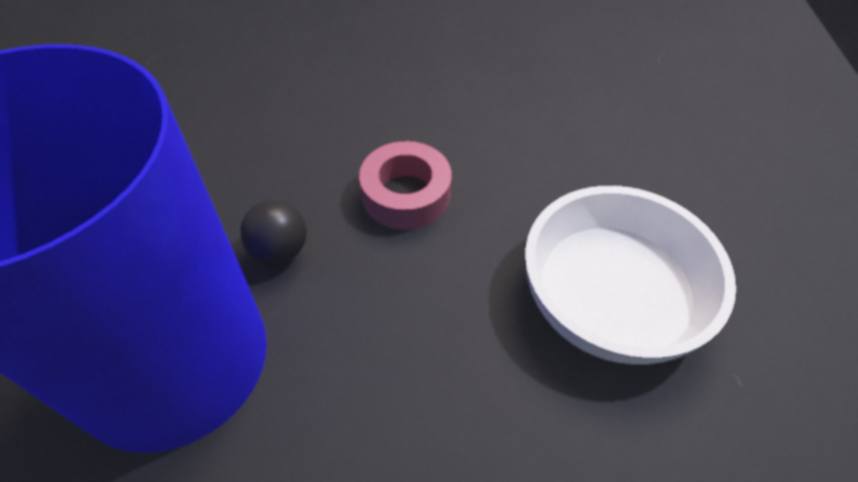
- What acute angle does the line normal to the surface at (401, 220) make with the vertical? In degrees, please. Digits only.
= 90
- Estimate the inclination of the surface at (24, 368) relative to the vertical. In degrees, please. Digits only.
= 0
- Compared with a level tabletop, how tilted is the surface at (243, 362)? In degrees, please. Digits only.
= 89
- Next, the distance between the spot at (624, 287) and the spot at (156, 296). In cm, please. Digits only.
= 23
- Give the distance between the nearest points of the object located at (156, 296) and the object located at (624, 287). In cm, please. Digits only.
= 13
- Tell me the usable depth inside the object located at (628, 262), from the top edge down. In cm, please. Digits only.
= 2
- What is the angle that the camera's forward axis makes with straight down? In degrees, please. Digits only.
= 36
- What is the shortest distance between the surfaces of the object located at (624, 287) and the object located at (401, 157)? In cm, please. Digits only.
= 6
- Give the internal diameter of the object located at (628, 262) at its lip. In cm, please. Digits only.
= 9
